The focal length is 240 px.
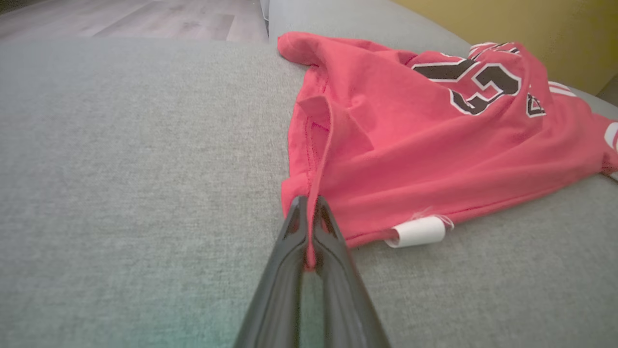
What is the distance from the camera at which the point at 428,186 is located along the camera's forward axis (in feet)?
0.434

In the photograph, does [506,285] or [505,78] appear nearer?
[506,285]

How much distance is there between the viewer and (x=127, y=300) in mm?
88

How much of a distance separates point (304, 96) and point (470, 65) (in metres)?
0.166

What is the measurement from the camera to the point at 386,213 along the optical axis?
0.124m

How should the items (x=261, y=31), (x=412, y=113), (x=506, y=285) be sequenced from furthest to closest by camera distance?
(x=261, y=31) → (x=412, y=113) → (x=506, y=285)

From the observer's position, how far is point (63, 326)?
79mm

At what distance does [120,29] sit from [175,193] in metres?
1.856

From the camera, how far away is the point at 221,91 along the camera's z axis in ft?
0.617

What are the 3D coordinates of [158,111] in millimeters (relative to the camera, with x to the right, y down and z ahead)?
(-104, -50, 160)

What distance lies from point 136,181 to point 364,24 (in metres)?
0.625

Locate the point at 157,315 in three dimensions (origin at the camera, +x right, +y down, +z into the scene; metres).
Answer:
(-0.057, 0.049, 0.086)

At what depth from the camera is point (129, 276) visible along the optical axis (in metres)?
0.093

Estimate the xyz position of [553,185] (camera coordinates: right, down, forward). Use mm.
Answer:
(172, 0, 159)

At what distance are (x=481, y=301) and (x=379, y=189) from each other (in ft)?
0.235

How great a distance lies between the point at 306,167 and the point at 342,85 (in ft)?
0.345

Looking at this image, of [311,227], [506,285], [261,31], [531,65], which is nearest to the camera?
[311,227]

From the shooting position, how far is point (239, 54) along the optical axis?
25.1 centimetres

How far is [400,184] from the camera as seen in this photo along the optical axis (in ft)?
0.457

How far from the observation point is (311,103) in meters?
0.168

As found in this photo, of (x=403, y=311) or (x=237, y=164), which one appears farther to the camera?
(x=237, y=164)

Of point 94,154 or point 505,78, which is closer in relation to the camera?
point 94,154

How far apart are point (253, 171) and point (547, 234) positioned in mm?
177
